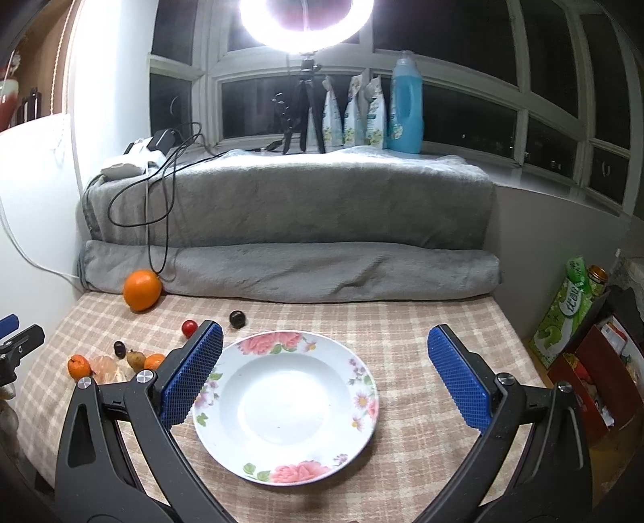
the flowered white plate near x=285, y=407 to the spot at pixel x=323, y=434 straight line	51 mm
estimated depth of the flowered white plate near x=285, y=407	217 mm
which farther the spot at pixel x=323, y=434 vs the spot at pixel x=306, y=241	the spot at pixel x=306, y=241
depth of the spot at pixel x=272, y=211	368 mm
camera proximity the spot at pixel x=174, y=359 vs the spot at pixel x=392, y=337	the spot at pixel x=174, y=359
lens-to-spot at pixel x=490, y=288 distance	349 mm
